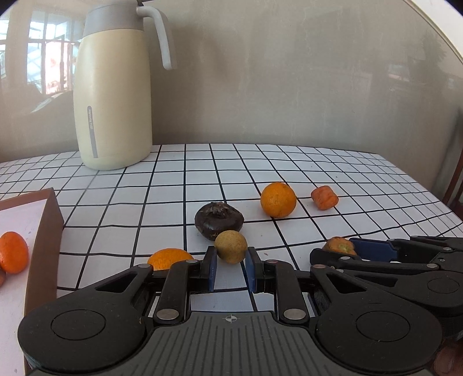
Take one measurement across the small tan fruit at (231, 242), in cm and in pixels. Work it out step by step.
True size ≈ 2.3 cm
Opposite edges: (225, 261), (235, 231)
Size in pixels = √((235 - 225)² + (261 - 231)²) = 32 px
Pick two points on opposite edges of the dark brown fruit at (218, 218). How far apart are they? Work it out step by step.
True size ≈ 4.2 cm
Opposite edges: (196, 227), (239, 211)
Size in pixels = √((239 - 196)² + (227 - 211)²) = 46 px
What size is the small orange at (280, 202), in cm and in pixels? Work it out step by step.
True size ≈ 3.9 cm
Opposite edges: (265, 187), (291, 213)
Size in pixels = √((291 - 265)² + (213 - 187)²) = 37 px
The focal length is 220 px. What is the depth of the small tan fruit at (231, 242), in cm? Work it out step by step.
Distance = focal length · true size / size in pixels = 220 · 2.3 / 32 = 15.8 cm
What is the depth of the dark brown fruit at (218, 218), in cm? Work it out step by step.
Distance = focal length · true size / size in pixels = 220 · 4.2 / 46 = 20.1 cm
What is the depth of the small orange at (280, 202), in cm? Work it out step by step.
Distance = focal length · true size / size in pixels = 220 · 3.9 / 37 = 23.2 cm
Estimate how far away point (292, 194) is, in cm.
22.8
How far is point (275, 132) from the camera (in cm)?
46.3
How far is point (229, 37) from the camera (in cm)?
33.6
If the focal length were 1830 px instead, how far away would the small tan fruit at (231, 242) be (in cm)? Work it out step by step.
Distance = focal length · true size / size in pixels = 1830 · 2.3 / 32 = 131.5 cm
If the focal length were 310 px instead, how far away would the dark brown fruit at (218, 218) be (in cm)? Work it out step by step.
Distance = focal length · true size / size in pixels = 310 · 4.2 / 46 = 28.3 cm
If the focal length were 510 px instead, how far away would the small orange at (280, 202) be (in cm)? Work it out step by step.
Distance = focal length · true size / size in pixels = 510 · 3.9 / 37 = 53.8 cm
